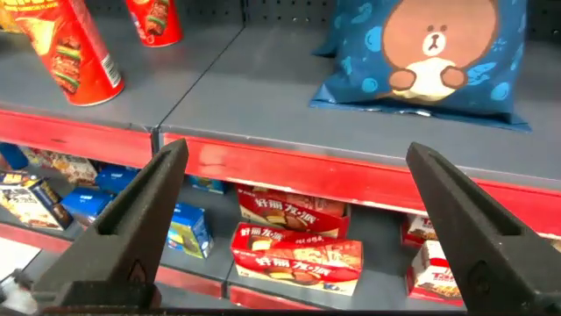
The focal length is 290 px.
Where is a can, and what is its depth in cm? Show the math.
Pixel: (55, 21)
Opposite edges: (41, 60), (94, 24)
Apparent size = √((94 - 41)² + (60 - 24)²) = 64 px
Real size ≈ 6.7 cm
Depth = focal length · real size / apparent size = 290 · 6.7 / 64 = 30.4 cm
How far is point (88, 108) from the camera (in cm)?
33.9
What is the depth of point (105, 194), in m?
0.622
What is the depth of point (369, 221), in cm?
68.0
